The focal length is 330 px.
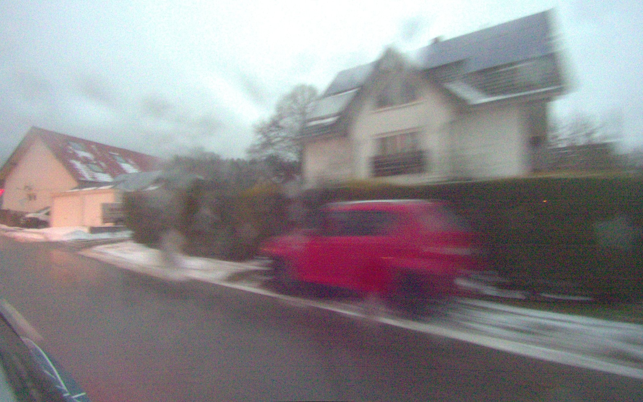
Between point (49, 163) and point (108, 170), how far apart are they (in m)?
4.77

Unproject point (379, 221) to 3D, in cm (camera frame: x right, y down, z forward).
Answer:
(92, 31, 487)

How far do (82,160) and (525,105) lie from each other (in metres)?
37.7

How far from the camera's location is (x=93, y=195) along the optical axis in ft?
73.4

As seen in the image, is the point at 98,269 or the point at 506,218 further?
the point at 98,269

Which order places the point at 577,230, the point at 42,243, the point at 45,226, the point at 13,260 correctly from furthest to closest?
the point at 45,226
the point at 42,243
the point at 13,260
the point at 577,230

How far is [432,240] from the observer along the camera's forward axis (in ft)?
14.1

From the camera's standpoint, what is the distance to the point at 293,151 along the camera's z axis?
31.1 metres

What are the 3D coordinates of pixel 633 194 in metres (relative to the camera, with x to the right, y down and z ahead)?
(4.73, -0.08, 4.98)

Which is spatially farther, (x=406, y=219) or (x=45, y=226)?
(x=45, y=226)

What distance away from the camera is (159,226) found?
11937 mm

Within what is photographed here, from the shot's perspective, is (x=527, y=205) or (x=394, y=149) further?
(x=394, y=149)

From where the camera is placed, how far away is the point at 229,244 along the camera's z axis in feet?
31.6

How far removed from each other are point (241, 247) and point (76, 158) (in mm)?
31512

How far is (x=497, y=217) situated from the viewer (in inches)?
214

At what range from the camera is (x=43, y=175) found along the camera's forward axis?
104ft

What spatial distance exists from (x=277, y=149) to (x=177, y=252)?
66.1ft

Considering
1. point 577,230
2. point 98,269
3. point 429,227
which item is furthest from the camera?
point 98,269

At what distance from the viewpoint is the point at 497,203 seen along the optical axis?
17.9ft

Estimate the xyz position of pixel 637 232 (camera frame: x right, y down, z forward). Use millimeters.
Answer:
(4750, 474, 4946)

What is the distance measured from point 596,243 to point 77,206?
1068 inches

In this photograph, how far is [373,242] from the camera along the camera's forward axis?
473 centimetres

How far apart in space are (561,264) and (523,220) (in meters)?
0.80
